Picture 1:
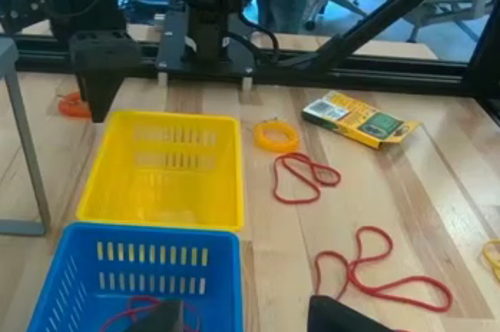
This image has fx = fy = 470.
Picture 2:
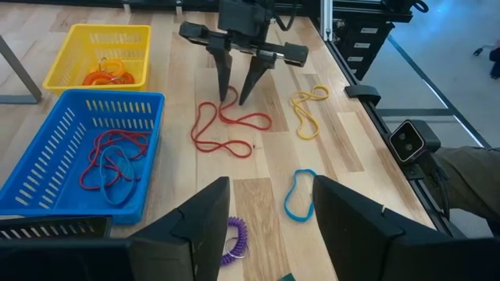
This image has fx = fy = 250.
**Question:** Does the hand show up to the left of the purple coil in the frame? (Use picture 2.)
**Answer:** no

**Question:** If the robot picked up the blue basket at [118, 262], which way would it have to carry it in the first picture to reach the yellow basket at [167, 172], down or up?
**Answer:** up

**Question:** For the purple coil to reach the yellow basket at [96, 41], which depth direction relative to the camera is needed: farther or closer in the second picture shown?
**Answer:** farther

